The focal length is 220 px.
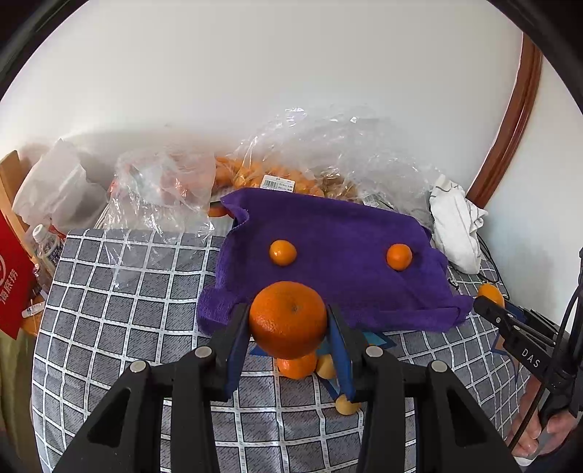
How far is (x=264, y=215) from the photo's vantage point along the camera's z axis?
34.0 centimetres

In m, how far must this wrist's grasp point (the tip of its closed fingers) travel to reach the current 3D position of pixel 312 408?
0.136

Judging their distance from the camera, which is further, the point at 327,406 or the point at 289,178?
the point at 289,178

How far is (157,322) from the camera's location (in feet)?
0.696

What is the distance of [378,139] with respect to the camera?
15.65 inches

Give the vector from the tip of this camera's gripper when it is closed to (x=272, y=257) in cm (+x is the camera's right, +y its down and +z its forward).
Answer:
(-2.0, -2.9, 14.9)

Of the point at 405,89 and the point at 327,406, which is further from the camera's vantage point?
the point at 405,89

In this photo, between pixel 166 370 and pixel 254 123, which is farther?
pixel 254 123

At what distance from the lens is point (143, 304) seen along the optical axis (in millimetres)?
220

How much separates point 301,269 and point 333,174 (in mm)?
225

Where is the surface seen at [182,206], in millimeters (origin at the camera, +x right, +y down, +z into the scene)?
(-150, -66, 289)

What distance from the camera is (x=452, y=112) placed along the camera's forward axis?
35.9cm

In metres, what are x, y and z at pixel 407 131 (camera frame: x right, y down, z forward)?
(0.278, -0.282, 0.410)

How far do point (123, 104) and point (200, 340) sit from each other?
0.481 metres

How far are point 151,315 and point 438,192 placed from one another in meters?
0.665

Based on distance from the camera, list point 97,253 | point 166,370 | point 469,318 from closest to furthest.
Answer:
point 166,370 → point 97,253 → point 469,318

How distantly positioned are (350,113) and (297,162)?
0.159 m

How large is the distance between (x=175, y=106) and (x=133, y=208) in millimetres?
234

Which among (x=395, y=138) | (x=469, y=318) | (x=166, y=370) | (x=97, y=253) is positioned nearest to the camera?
(x=166, y=370)

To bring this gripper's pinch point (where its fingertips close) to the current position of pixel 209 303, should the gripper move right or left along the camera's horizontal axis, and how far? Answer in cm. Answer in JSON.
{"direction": "left", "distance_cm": 7.4}

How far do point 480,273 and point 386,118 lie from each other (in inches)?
16.52

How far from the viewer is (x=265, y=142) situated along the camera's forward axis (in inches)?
14.60

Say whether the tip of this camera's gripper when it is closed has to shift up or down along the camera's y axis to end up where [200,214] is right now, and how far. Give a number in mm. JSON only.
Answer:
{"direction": "up", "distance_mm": 86}

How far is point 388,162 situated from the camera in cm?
39.9

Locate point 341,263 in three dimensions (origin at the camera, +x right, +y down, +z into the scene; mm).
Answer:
(77, 16, 316)

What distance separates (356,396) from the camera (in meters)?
0.063

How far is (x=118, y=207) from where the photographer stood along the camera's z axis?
25.0 centimetres
